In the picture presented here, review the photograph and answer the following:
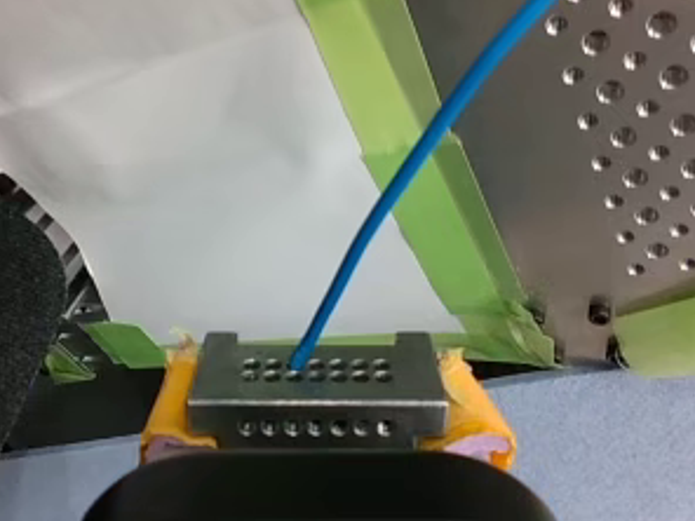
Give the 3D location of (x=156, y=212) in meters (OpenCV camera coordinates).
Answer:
(-0.109, -0.028, 0.398)

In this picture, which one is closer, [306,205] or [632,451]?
[306,205]

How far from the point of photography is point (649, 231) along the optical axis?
0.972 feet

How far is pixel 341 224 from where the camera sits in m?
0.347

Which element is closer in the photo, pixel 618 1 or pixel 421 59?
pixel 618 1

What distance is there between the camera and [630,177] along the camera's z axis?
0.283 meters

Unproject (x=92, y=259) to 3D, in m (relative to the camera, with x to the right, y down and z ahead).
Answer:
(-0.173, -0.001, 0.470)

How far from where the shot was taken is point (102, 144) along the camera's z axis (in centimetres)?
37.2

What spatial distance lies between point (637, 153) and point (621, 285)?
0.244 feet

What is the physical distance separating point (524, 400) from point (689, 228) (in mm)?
141

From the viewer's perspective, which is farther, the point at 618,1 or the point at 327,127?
the point at 327,127

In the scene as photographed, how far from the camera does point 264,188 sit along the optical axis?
0.347 meters

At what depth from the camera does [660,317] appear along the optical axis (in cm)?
32.7

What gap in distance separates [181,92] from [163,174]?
0.205 feet

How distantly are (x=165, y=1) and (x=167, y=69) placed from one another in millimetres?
34

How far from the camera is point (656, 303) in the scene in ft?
1.067

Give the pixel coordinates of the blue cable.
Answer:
[322,322]

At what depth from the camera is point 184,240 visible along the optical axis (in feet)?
1.332
